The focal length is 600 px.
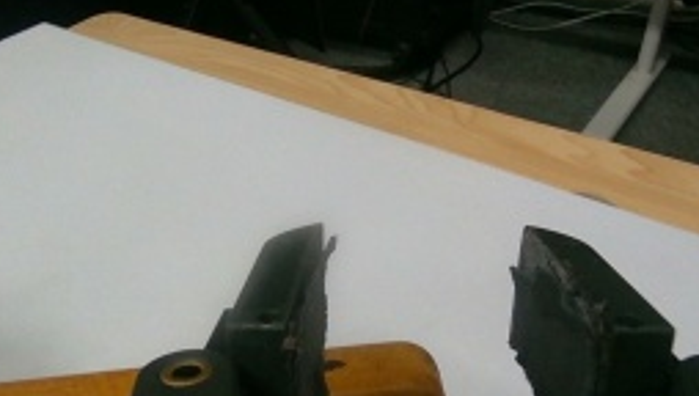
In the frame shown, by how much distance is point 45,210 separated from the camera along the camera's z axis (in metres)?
0.377

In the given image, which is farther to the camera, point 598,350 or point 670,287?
point 670,287

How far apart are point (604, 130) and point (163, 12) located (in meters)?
1.106

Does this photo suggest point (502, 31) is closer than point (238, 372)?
No

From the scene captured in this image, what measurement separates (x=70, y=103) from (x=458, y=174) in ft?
1.030

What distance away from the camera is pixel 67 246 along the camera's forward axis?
350mm

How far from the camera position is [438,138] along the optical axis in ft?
1.429

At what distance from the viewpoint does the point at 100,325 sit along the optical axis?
301mm

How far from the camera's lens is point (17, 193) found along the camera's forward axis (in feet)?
1.292

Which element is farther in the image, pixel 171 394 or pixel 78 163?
pixel 78 163

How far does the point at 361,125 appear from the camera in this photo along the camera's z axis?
16.69 inches

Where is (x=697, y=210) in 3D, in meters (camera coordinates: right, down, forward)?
(0.210, 0.008, 0.355)

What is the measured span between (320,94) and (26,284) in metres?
0.263

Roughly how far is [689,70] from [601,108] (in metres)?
0.400

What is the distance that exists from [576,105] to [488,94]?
9.29 inches

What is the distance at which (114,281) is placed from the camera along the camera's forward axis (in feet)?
1.063

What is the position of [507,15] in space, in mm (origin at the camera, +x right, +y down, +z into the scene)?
(534, -612, 2058)

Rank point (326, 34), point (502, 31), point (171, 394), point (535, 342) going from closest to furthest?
point (171, 394) < point (535, 342) < point (326, 34) < point (502, 31)

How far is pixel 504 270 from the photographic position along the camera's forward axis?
30.6cm

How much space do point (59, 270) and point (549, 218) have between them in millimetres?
275

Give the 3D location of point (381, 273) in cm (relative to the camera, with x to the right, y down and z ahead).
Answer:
(1.7, 4.0, 31.2)

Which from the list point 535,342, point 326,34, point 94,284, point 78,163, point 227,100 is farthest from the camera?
point 326,34

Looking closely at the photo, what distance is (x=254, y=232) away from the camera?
34.6cm
